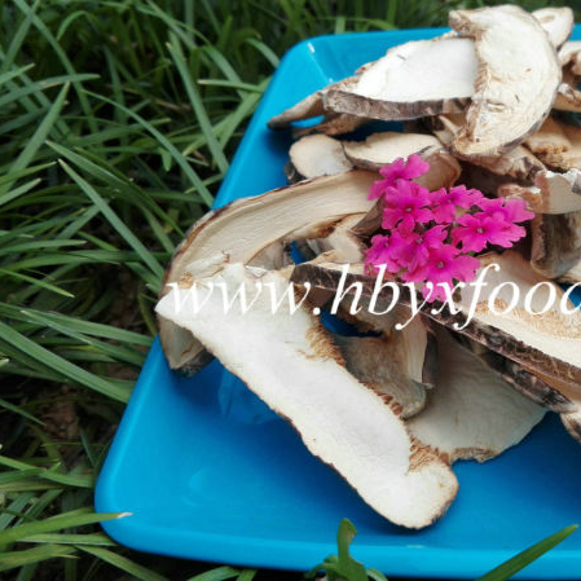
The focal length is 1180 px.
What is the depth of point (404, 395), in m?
0.334
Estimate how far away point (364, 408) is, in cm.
32.2
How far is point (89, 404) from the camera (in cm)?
37.5
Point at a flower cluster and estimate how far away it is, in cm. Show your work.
Pixel: (438, 228)
Edges: (382, 224), (524, 234)
Size in pixels = sqrt((524 - 382)^2 + (234 - 224)^2) = 142 px
True size ≈ 3.9 cm
Depth = focal length * true size / size in pixels = 1180 * 3.9 / 142 = 32.4 cm
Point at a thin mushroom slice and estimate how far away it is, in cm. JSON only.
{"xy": [528, 334], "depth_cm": 32.1}
